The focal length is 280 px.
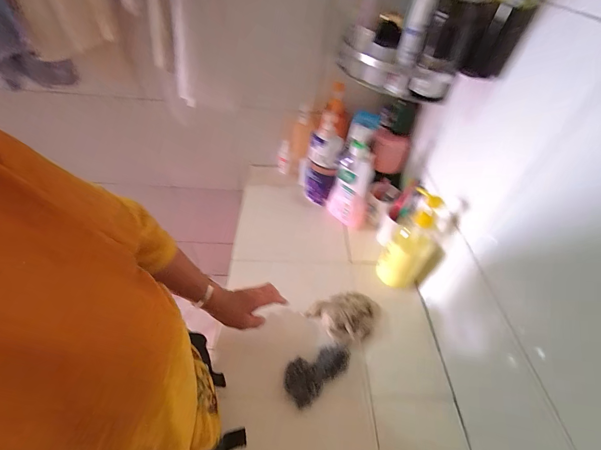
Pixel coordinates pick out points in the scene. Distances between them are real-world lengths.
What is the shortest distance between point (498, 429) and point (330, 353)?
0.28 meters

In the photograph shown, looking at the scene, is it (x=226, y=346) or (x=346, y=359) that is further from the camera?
(x=226, y=346)

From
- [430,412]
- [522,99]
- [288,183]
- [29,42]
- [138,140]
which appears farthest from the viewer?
[288,183]

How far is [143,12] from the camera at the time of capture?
521 mm

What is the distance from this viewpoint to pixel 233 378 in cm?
53.6

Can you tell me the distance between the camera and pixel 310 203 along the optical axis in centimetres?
85.8

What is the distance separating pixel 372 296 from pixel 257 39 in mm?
688

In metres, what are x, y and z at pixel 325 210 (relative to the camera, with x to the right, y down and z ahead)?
(0.076, -0.042, 0.837)

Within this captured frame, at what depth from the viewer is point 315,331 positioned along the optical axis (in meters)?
0.58

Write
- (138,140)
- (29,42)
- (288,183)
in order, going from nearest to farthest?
(29,42), (138,140), (288,183)

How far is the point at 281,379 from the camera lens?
539 mm

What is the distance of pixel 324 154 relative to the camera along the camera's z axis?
2.360 feet

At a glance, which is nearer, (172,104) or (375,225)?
(172,104)

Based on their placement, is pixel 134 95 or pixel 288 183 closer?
pixel 134 95

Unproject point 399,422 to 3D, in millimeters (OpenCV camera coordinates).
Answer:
(171, 342, 483)

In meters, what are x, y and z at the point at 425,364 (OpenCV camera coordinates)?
(0.251, 0.280, 0.562)

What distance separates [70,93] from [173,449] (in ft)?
2.59

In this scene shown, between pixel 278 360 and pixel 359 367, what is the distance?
0.16m

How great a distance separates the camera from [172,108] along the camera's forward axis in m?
0.67

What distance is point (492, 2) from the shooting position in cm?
36.2

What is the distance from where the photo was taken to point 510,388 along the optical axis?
439 mm

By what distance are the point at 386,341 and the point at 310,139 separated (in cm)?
51.9

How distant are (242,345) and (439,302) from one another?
1.377 feet
